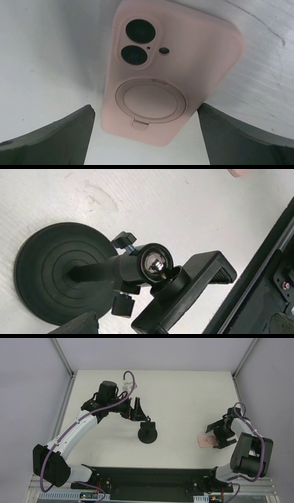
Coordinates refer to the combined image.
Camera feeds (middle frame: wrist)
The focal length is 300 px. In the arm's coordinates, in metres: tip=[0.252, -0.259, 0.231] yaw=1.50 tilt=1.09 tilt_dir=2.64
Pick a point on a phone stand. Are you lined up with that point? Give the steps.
Phone stand: pixel (112, 271)
Going straight down, the gripper lands at: (120, 313)
Error right in the picture ≈ 0.000 m
Error up in the picture ≈ 0.030 m
Picture right, in the arm's axes = (cos(yaw), sin(yaw)) = (cos(1.50), sin(1.50)) = (0.071, 0.997)
Picture up, in the arm's axes = (-sin(yaw), cos(yaw)) = (-0.997, 0.071)
Move = error right · picture right + error up · picture up = 0.000 · (0.071, 0.997) + 0.030 · (-0.997, 0.071) = (-0.030, 0.002) m
Goal = tip + move = (0.252, -0.259) + (-0.030, 0.002) = (0.222, -0.257) m
Distance to move = √((-0.030)² + 0.002²) = 0.030 m
Lined up (within 0.02 m)? 0.030 ≥ 0.02, so no
